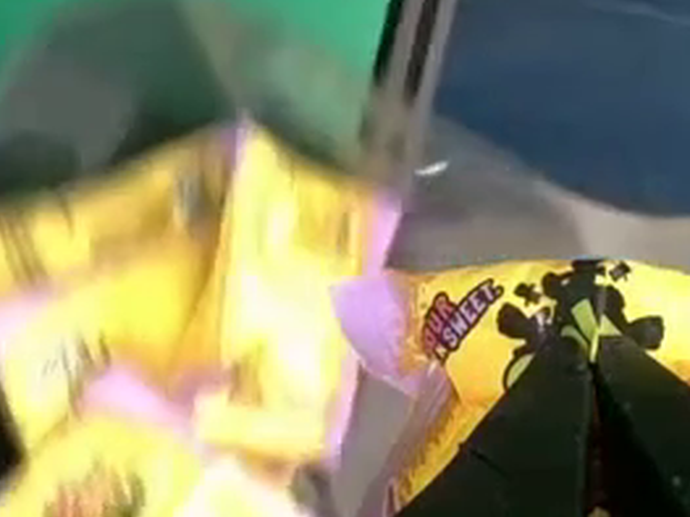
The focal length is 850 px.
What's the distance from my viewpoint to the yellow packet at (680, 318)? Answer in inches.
I'd say 4.3 in.
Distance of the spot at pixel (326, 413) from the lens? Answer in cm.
Its depth is about 23.3 cm.
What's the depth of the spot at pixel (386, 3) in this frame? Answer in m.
Roughly 0.262 m from the viewpoint.
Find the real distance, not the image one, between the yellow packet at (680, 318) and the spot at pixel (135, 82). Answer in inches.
That's roughly 6.1 in.
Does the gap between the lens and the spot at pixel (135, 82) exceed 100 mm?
yes
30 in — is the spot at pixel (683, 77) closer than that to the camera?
yes
